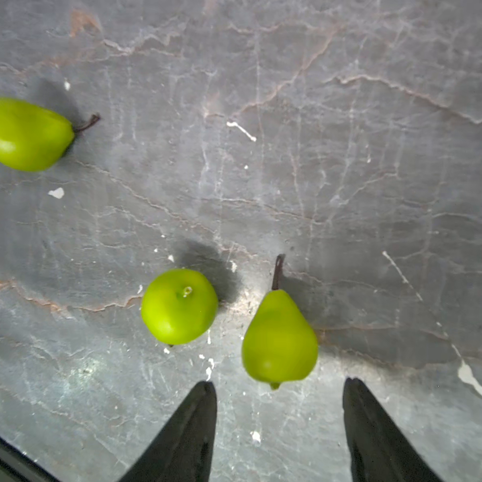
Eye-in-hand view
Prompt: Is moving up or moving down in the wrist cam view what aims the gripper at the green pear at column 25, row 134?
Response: up

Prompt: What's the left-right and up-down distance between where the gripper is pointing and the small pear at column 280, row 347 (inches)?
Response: 0.1 right; 0.4 up

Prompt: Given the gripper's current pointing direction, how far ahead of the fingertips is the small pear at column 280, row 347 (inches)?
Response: 0.4

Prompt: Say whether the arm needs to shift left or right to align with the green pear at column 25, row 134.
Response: left

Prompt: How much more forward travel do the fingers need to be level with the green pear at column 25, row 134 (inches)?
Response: 2.8

